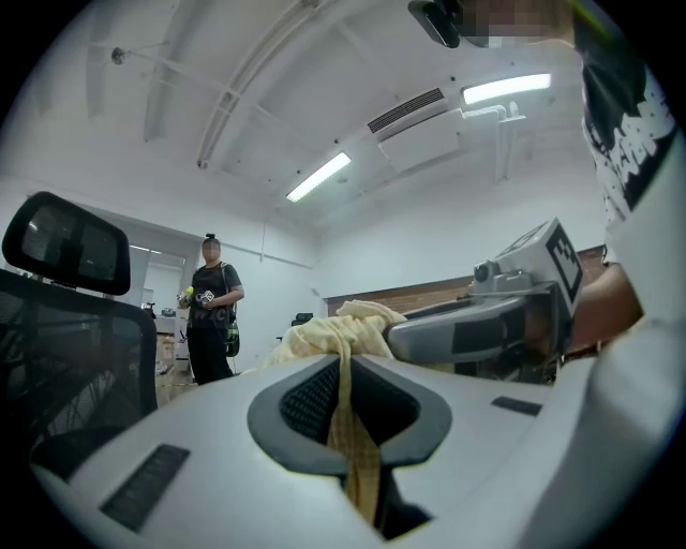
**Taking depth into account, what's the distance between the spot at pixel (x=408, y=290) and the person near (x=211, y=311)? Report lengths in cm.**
278 cm

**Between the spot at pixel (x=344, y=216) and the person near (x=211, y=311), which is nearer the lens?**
The person near (x=211, y=311)

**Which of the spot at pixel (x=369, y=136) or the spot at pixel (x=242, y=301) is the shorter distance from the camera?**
The spot at pixel (x=369, y=136)

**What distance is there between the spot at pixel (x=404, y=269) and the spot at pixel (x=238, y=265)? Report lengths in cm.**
290 cm

